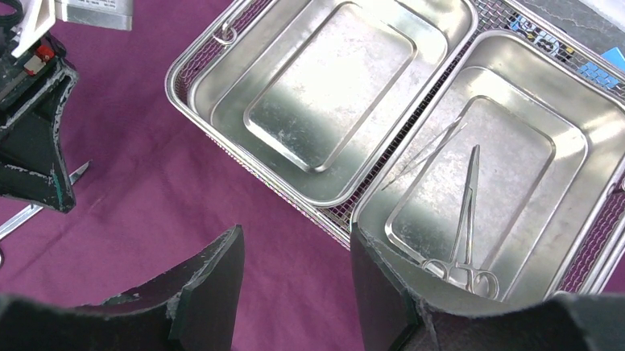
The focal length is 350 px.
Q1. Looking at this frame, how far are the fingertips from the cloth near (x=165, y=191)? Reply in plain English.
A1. approx 0.205 m

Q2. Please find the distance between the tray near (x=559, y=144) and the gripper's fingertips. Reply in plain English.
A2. The fingertips are 0.312 m from the tray near (x=559, y=144).

